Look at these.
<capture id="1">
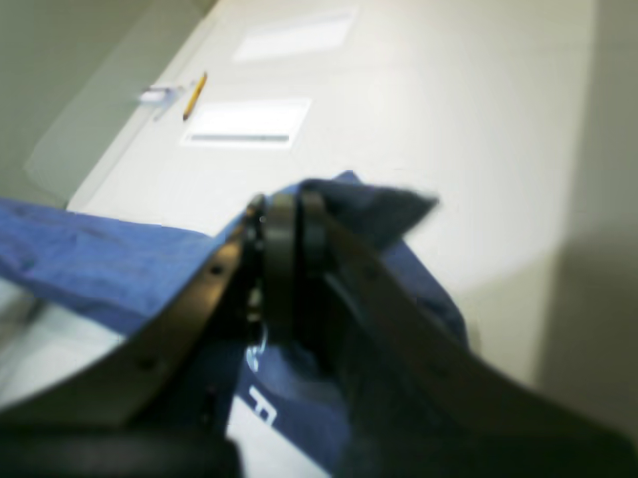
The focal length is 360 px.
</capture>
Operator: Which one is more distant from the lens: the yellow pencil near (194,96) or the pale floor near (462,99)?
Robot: The yellow pencil
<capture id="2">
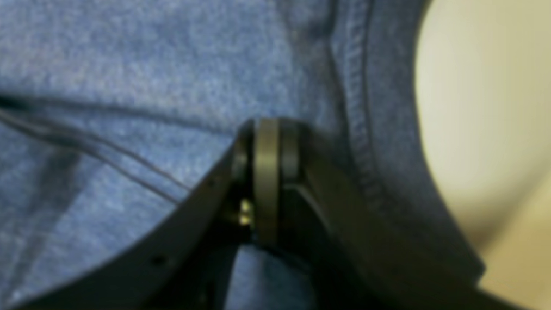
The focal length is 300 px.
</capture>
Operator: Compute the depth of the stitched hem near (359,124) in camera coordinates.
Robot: Approx. 11.1 cm
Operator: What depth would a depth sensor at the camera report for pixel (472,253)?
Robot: Approx. 11.3 cm
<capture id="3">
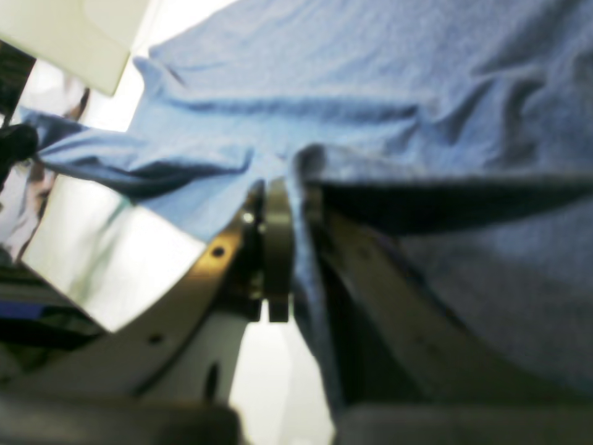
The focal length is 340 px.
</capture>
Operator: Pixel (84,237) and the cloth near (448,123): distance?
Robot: Approx. 50.8 cm
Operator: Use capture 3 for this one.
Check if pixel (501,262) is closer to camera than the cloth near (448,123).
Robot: Yes
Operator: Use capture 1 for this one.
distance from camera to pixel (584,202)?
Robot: Approx. 33.3 cm
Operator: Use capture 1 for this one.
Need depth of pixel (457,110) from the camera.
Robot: Approx. 43.1 cm
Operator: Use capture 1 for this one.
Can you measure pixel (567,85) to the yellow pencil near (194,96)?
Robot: Approx. 55.0 cm
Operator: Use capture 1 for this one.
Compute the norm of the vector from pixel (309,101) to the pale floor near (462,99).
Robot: Approx. 20.6 cm
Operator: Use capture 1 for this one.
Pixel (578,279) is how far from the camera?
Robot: Approx. 30.5 cm
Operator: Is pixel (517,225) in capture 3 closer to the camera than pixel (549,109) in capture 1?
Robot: Yes
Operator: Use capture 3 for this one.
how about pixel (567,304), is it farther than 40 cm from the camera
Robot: No
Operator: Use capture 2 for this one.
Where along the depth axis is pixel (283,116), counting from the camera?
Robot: Approx. 11.2 cm
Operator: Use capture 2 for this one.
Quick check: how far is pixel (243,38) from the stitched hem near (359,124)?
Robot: Approx. 5.4 cm
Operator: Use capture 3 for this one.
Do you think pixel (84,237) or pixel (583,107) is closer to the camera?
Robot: Pixel (583,107)
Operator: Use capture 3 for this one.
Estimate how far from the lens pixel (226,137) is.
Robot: Approx. 34.9 cm
